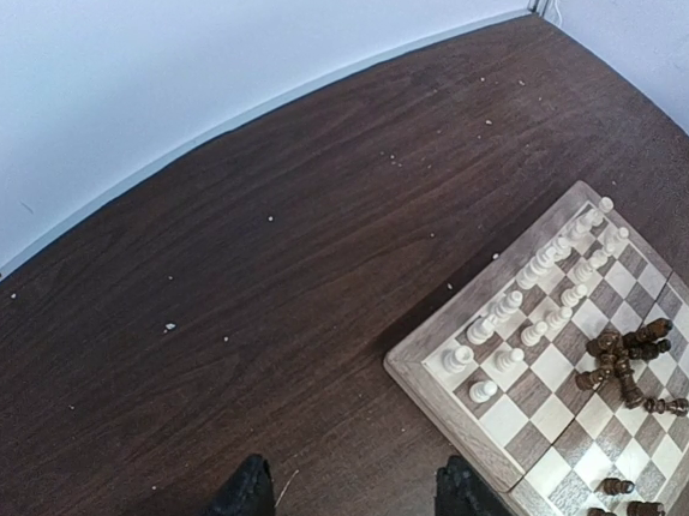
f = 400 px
depth of the spot at pixel x=81, y=115
Report lengths in centimetres.
33.1 centimetres
From the camera, how far is the spot at pixel x=652, y=275? Report lengths in centimetres.
32.7 centimetres
Give me the depth of the spot at pixel x=184, y=190. Report lengths in centimetres.
40.1 centimetres
Check: the spot at pixel x=537, y=371 nearer than 60 centimetres to camera?
yes
From where this photo was taken, how far away is the spot at pixel x=69, y=471? Report lengths in centimetres.
27.0 centimetres
Say whether the spot at pixel x=36, y=70 is located less than 15 centimetres from the camera that shot this.
no
What is the depth value of the spot at pixel x=652, y=387? Report lengths in centimetres.
27.7 centimetres
